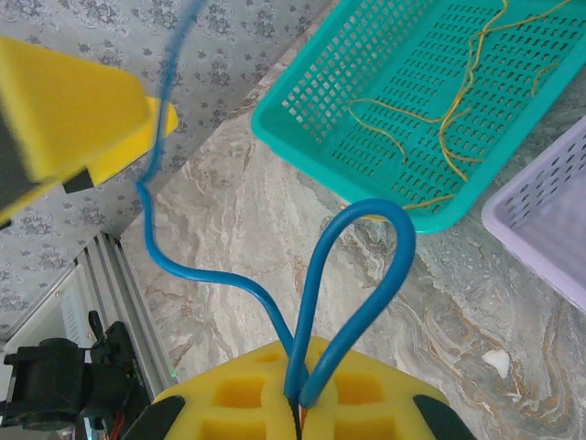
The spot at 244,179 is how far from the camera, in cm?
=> ~53.1 cm
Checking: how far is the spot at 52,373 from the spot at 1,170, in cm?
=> ~39.4 cm
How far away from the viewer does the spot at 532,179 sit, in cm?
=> ~26.6 cm
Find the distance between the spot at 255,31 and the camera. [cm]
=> ~61.8 cm
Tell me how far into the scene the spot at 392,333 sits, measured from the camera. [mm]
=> ~343 mm
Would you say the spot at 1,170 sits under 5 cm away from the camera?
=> no
